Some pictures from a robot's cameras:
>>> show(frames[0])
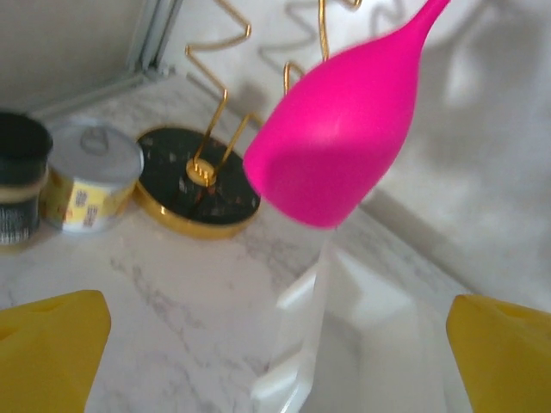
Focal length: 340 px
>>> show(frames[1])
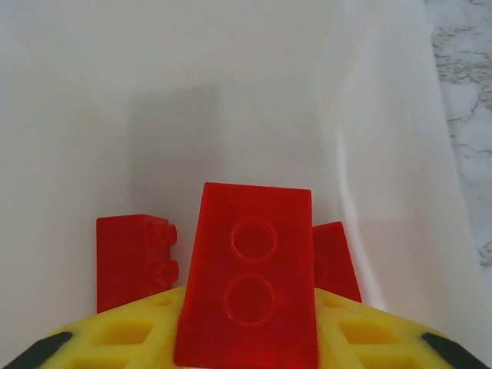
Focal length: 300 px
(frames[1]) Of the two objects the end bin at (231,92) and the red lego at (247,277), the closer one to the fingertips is the red lego.
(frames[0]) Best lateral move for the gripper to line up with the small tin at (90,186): left.
